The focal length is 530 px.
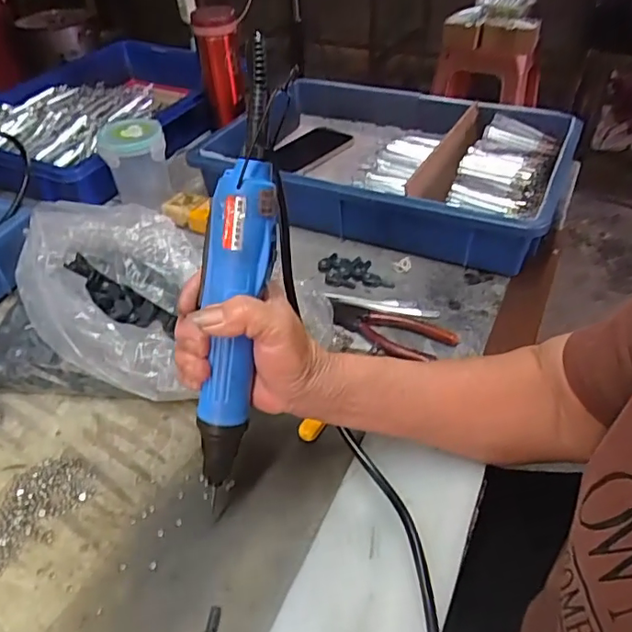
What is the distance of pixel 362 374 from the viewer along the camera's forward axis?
0.36 metres

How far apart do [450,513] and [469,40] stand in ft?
4.34

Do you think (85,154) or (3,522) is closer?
(3,522)

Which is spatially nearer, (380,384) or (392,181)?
(380,384)

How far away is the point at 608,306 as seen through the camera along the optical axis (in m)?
1.26

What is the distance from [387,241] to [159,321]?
26.1 cm

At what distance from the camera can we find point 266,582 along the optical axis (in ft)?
1.16

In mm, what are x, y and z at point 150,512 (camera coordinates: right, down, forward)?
(-122, 144, 393)

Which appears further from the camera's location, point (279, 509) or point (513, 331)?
point (513, 331)

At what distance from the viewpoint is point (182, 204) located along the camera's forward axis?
65.6cm

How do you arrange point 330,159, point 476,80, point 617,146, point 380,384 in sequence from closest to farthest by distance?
point 380,384 → point 330,159 → point 476,80 → point 617,146

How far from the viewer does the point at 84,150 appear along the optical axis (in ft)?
2.26

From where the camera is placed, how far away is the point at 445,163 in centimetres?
61.7

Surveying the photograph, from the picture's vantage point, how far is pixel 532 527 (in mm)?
527

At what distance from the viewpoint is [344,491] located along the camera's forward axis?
0.39 m

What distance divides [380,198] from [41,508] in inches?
16.01

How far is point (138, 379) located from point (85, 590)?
15.5 cm

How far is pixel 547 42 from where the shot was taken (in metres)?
1.51

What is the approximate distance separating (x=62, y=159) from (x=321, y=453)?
0.53m

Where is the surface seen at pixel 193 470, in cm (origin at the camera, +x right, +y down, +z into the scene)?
(-9.6, 12.1, 41.8)

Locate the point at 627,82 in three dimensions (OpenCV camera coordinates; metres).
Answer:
(0.932, -0.698, 1.598)

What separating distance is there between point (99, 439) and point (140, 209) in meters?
0.21

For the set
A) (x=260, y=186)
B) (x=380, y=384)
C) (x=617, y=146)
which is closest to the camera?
(x=260, y=186)
